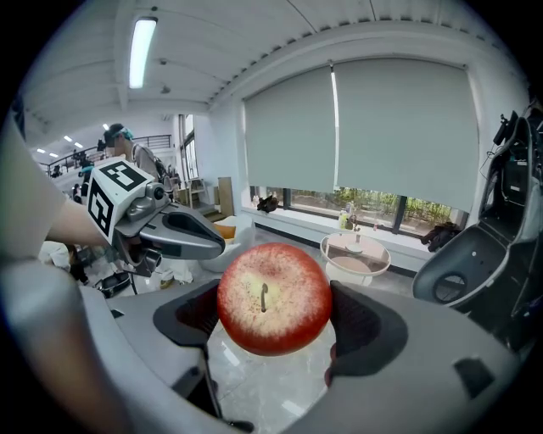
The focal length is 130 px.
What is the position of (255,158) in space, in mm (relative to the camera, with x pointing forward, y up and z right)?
(2524, 1249, -343)

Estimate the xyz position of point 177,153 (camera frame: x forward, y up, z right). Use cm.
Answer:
(635.3, 399.6, -581.5)

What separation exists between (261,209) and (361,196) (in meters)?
1.70

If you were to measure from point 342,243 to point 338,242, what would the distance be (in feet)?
0.16

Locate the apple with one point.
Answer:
[273,298]

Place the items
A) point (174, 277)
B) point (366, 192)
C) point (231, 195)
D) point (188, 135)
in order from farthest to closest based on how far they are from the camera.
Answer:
1. point (188, 135)
2. point (231, 195)
3. point (366, 192)
4. point (174, 277)

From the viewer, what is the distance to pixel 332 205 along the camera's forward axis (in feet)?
6.68

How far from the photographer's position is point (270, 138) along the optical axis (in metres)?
2.15

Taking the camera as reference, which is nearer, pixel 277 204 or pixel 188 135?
pixel 277 204

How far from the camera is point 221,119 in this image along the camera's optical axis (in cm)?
252.5

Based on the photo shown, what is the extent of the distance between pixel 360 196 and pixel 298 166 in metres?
1.07

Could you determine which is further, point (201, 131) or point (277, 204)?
point (201, 131)

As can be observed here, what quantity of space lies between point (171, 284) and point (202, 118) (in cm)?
445.9

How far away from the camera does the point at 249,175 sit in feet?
9.32

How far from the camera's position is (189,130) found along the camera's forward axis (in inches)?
204.48

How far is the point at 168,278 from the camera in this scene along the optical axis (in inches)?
47.98

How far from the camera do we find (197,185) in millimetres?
3848

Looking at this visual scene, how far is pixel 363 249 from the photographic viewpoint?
104.5 cm
